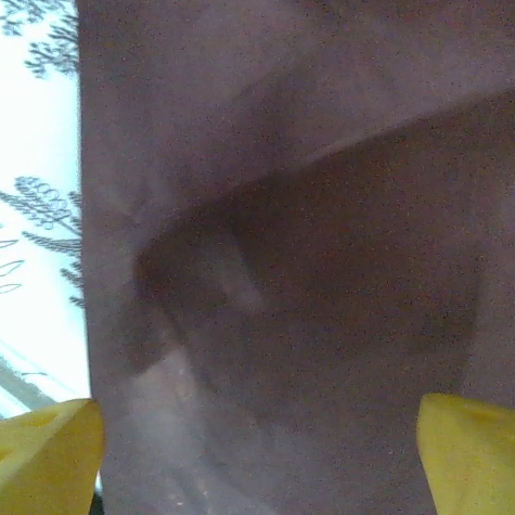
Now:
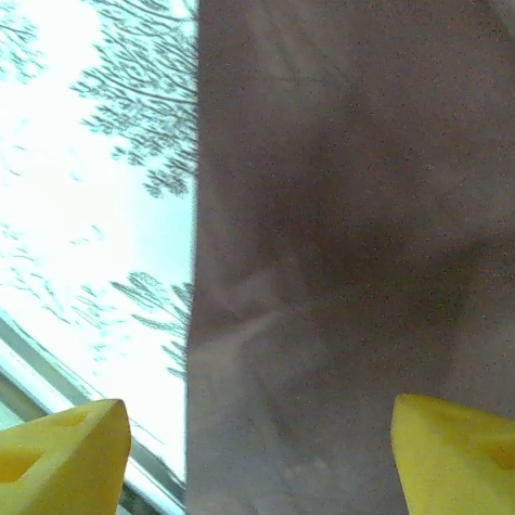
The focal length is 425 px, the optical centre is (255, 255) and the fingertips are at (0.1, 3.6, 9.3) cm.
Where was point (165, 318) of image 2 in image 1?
[64, 234]
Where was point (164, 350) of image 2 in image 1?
[64, 276]
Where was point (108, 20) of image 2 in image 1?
out of view
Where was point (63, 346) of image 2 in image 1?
out of view
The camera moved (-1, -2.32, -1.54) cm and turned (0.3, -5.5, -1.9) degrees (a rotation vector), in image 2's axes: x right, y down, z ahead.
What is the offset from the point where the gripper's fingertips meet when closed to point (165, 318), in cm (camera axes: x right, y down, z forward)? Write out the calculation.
Same point in image 1: (64, 234)
Lens distortion: small
Corrected for the turn = (64, 234) rotated by (-0.3, 5.5, 1.9) degrees = (112, 232)
Shift in y = 232 - 318 = -86 px
Pixels from centre = 232 - 255 = -23 px
Depth = (focal length * move down - pixels from centre * move ahead) / shift = (425 * (-2.32) - (-23) * (-1.54)) / (-86) = (-986 - 35.42) / (-86) = -1021.42 / (-86) = 11.9 cm
Right of the camera = (x - centre x) * depth / focal length = (165 - 255) * 11.9 / 425 = -2.5 cm
Down from the camera = (y - centre y) * depth / focal length = (318 - 255) * 11.9 / 425 = 1.8 cm
From the fingertips = (right, down, depth) - fingertips = (-2.5, 1.8, 11.9) - (0.1, 3.6, 9.3) = (-2.6, -1.8, 2.6) cm
If I closed now, would that point be between the fingertips? no
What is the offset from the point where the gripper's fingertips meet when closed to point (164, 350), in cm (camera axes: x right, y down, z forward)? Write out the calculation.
Same point in image 1: (64, 276)
Lens distortion: small
Corrected for the turn = (64, 276) rotated by (-0.3, 5.5, 1.9) degrees = (111, 272)
Shift in y = 272 - 350 = -78 px
Pixels from centre = 272 - 255 = 17 px
Depth = (focal length * move down - pixels from centre * move ahead) / shift = (425 * (-2.32) - 17 * (-1.54)) / (-78) = (-986 - (-26.18)) / (-78) = -959.82 / (-78) = 12.3 cm
Right of the camera = (x - centre x) * depth / focal length = (164 - 255) * 12.3 / 425 = -2.6 cm
Down from the camera = (y - centre y) * depth / focal length = (350 - 255) * 12.3 / 425 = 2.7 cm
From the fingertips = (right, down, depth) - fingertips = (-2.6, 2.7, 12.3) - (0.1, 3.6, 9.3) = (-2.7, -0.9, 3.0) cm
If I closed now, would that point be between the fingertips? no
